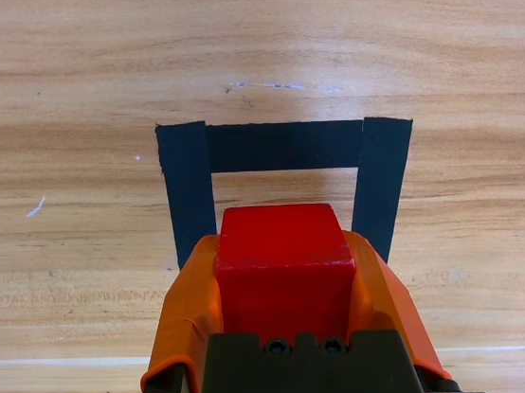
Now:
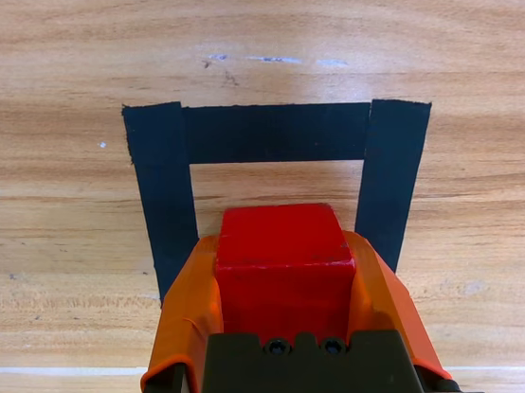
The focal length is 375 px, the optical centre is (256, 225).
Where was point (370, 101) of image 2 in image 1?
[362, 119]
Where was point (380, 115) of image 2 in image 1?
[371, 130]
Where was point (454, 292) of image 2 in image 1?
[438, 280]
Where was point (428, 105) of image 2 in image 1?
[410, 121]
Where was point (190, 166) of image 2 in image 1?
[212, 174]
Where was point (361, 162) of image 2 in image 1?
[356, 169]
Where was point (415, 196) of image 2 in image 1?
[402, 197]
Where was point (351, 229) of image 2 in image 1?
[348, 228]
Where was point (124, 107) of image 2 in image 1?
[157, 126]
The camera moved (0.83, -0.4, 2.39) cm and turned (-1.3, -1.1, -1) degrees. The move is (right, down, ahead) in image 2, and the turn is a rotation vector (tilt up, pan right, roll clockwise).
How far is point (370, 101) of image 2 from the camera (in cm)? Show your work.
Match in image 1: (362, 119)
Lens distortion: small
Corrected for the turn = (362, 119) rotated by (1.3, 1.1, 1) degrees = (372, 111)
Parallax in y = 111 − 101 = 10 px
Pixels from centre = 111 − 225 = -114 px
Depth = (focal length × move down − pixels from centre × move ahead) / parallax = (375 × (-0.4) − (-114) × 2.39) / 10 = (-150 − (-272.46)) / 10 = 122.46 / 10 = 12.2 cm
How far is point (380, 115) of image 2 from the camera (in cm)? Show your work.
Match in image 1: (371, 130)
Lens distortion: small
Corrected for the turn = (371, 130) rotated by (1.3, 1.1, 1) degrees = (381, 122)
Parallax in y = 122 − 115 = 7 px, too small to triangulate
Depth ≈ 12.4 cm
